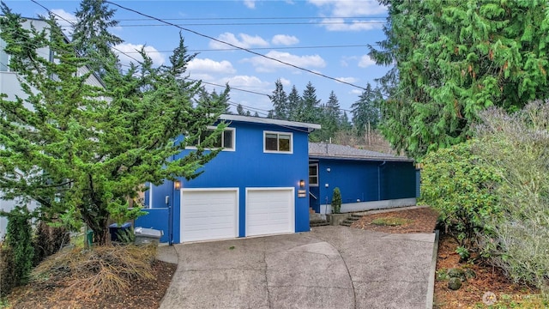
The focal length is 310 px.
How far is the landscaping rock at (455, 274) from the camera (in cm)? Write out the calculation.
Endpoints: (447, 272), (465, 275)
True span ≈ 36.4 cm
Span in the image = √((465 − 447)² + (275 − 272)²) = 18 px
Depth = focal length × true span / span in the image = 310 × 36.4 / 18 = 626.9 cm
